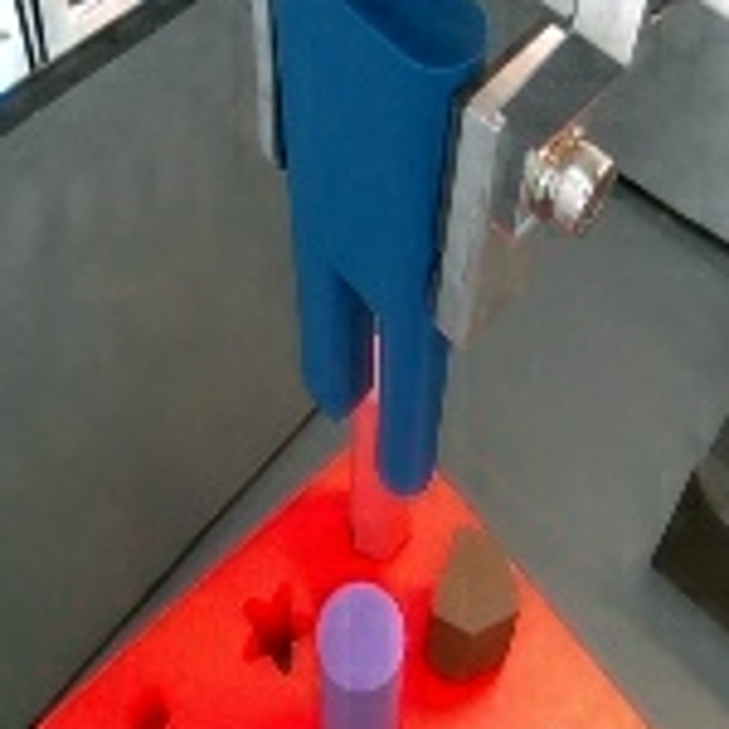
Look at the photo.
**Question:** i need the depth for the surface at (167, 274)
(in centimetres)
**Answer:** 45.5 cm.

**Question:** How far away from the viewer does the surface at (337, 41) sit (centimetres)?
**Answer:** 12.5 cm.

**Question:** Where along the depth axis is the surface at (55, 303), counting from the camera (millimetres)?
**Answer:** 417 mm.

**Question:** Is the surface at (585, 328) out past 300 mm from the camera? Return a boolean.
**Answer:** True

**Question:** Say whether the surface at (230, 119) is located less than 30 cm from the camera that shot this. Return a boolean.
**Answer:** False

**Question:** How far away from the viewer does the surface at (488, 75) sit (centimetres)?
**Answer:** 11.3 cm.

